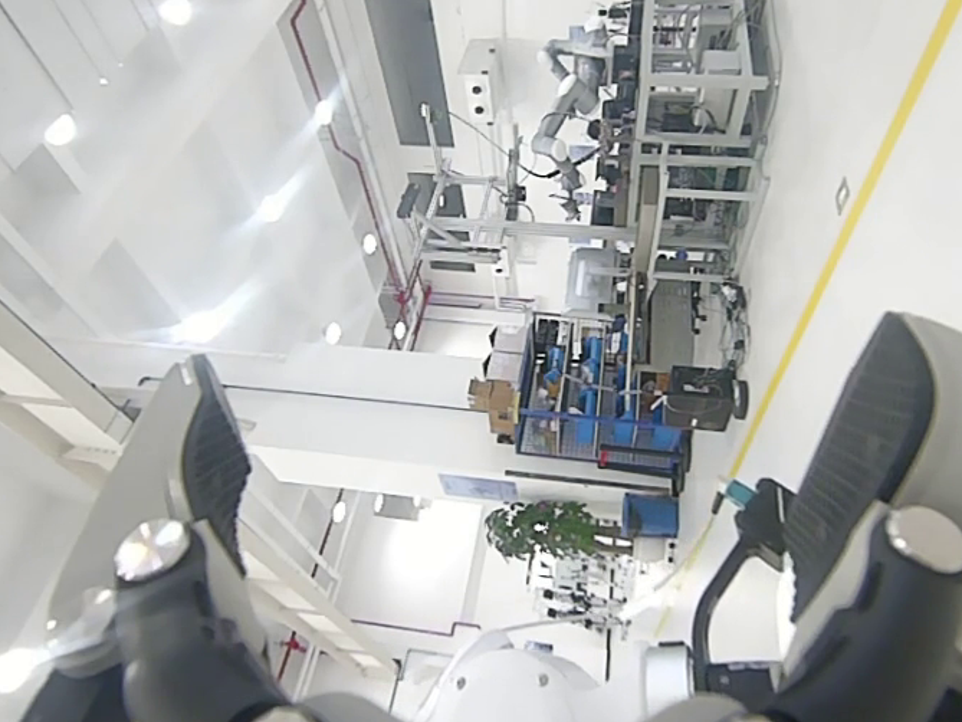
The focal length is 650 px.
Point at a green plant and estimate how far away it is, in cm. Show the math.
Location: (548, 522)
Edges: (485, 533), (611, 524)
Apparent size = sqrt((611 - 485)**2 + (533 - 524)**2) = 126 px
True size ~ 122.2 cm
Distance = focal length * true size / apparent size = 650 * 122.2 / 126 = 630.4 cm
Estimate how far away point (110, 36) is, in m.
4.75
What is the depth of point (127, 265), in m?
5.60
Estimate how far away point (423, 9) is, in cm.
816.0
